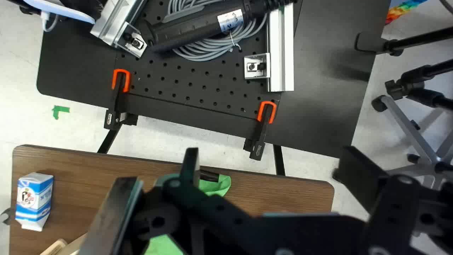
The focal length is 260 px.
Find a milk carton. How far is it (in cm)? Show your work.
Location: (35, 184)
Edges: (30, 229), (36, 173)
Apparent size = √((36 - 30)² + (229 - 173)²) = 56 px
Actual size ≈ 10.3 cm
Distance = focal length · actual size / apparent size = 260 · 10.3 / 56 = 47.8 cm
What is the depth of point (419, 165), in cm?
106.9
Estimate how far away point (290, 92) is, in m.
0.481
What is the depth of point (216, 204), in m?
0.092
